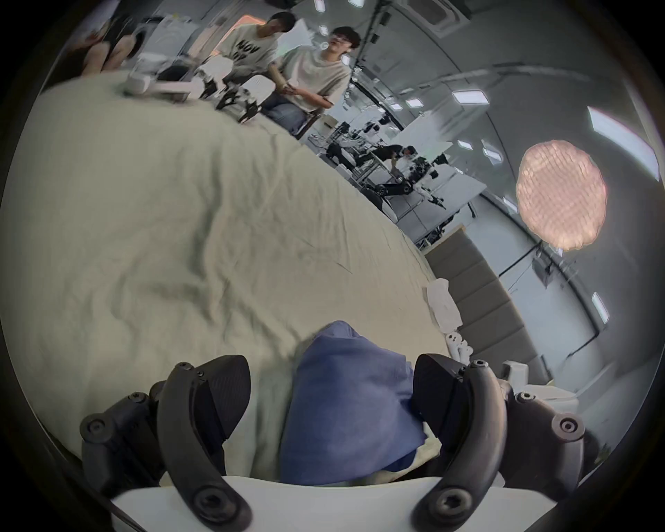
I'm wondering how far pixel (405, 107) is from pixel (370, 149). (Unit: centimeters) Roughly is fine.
They're about 379 centimeters apart.
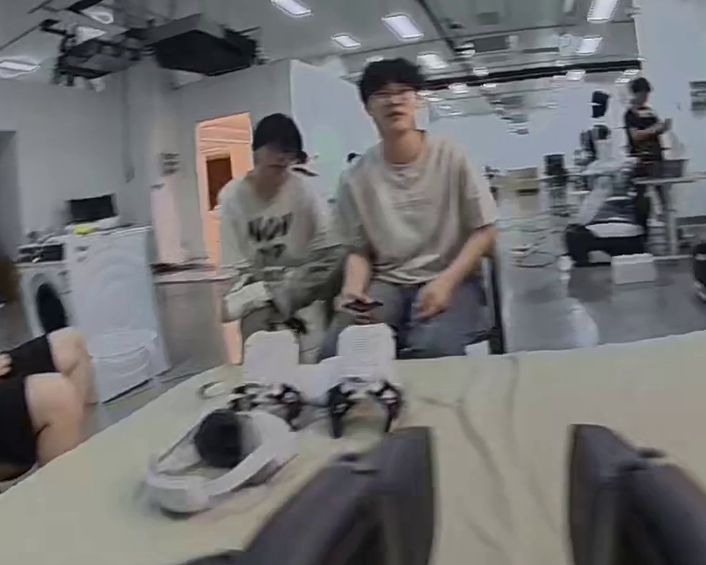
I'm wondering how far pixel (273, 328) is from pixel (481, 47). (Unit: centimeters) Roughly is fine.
They're about 708 centimeters apart.
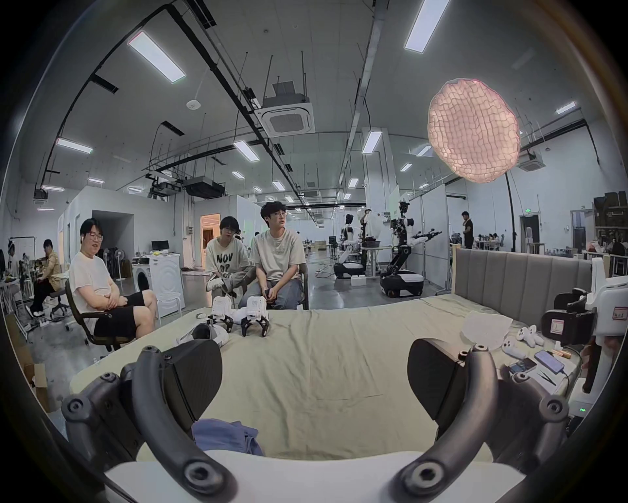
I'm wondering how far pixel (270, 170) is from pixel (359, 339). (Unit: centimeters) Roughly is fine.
They're about 771 centimeters apart.
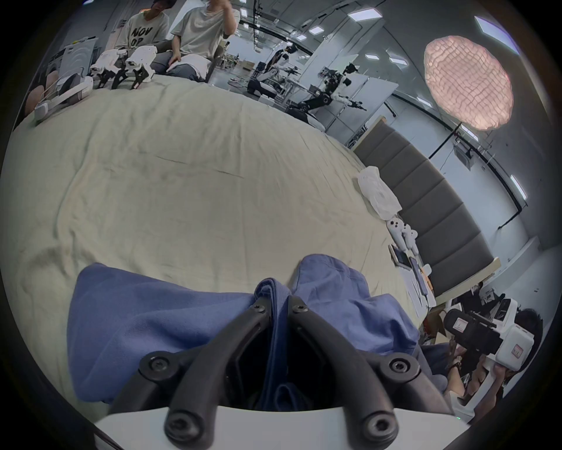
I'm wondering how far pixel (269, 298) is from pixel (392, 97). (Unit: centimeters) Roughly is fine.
They're about 968 centimeters apart.
